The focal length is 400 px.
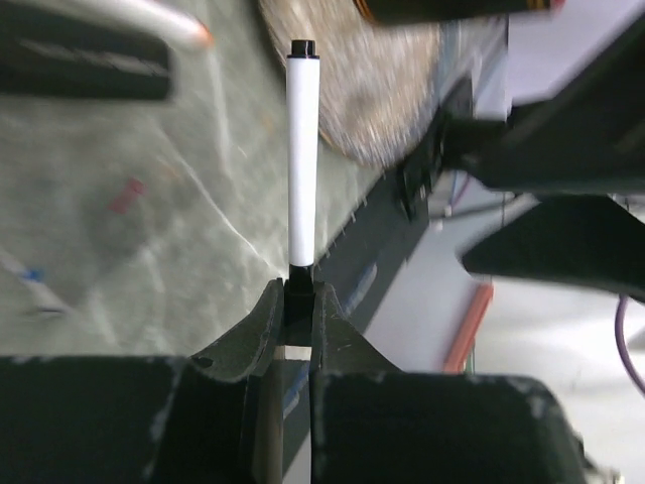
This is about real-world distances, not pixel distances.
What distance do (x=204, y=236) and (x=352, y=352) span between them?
0.140 metres

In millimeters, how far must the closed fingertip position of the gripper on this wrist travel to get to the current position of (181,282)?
80

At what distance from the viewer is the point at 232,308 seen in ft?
0.757

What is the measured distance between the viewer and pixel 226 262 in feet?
0.718

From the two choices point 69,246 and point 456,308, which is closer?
point 69,246

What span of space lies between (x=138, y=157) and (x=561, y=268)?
19.1 cm

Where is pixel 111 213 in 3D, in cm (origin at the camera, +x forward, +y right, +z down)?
(16.1, -8.6, -1.3)

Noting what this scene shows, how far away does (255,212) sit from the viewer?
23.0 centimetres

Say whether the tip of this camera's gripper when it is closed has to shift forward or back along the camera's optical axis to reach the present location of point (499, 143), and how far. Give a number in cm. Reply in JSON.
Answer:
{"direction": "back", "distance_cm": 3.4}

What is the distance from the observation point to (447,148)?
1.351 ft

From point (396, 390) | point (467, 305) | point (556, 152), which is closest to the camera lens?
point (396, 390)

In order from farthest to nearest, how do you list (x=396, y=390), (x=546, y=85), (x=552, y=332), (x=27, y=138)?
(x=552, y=332) > (x=546, y=85) > (x=27, y=138) > (x=396, y=390)

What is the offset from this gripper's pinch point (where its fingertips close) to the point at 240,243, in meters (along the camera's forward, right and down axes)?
(0.076, -0.040, -0.018)

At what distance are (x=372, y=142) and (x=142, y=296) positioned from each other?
0.196m

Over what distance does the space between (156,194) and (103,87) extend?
0.051m

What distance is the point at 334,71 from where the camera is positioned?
24.9cm

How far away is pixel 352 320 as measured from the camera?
34.6 centimetres

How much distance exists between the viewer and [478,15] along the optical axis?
227 mm

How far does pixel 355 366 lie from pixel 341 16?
9.31 inches

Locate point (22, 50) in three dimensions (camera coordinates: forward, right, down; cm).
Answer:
(11.5, -8.8, -5.7)

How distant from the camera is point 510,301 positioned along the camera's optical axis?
0.934 m

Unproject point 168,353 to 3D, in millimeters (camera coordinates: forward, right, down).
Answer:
(200, -77, 55)

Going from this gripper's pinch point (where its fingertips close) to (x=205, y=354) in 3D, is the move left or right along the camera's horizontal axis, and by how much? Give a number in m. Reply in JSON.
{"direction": "left", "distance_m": 0.018}

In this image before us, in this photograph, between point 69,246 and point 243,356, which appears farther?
point 69,246

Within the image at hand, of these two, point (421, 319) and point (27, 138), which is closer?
point (27, 138)

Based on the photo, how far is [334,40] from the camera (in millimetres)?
243

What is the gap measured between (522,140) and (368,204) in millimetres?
226
